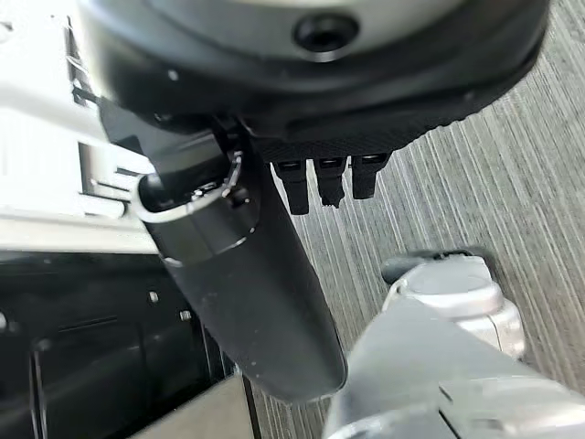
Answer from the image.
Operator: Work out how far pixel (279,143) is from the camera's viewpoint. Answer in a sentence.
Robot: From the lens, pixel (279,143) is about 2.9 in away.
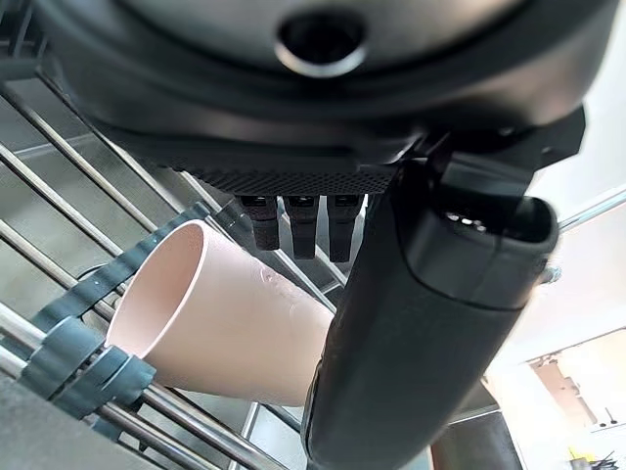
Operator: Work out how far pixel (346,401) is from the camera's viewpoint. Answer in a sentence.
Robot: From the lens, pixel (346,401) is about 3.5 in away.
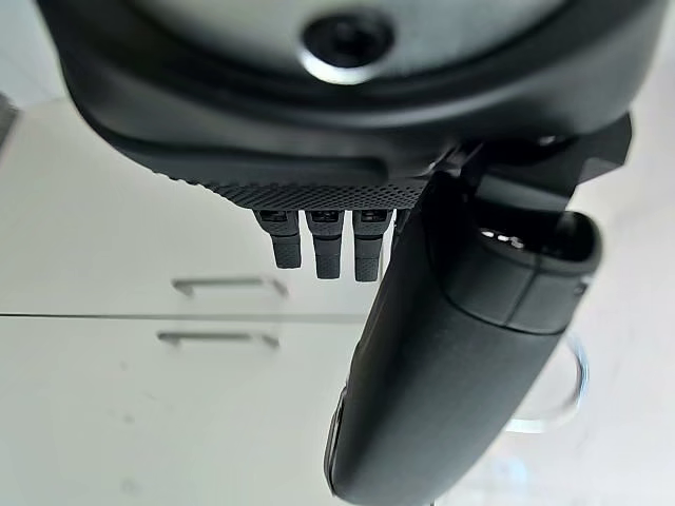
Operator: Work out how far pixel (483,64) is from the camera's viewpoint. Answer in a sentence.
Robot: From the lens, pixel (483,64) is about 1.8 in away.
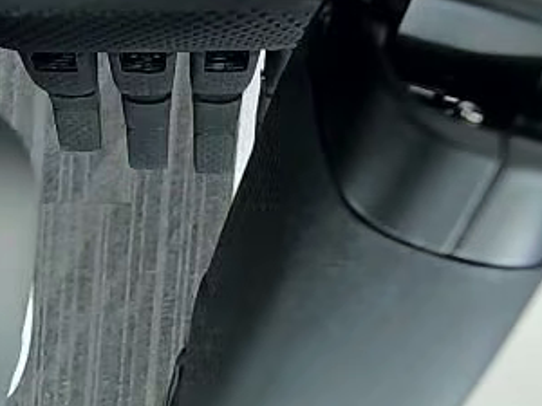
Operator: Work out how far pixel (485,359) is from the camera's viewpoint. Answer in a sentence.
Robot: From the lens, pixel (485,359) is about 2.9 in away.
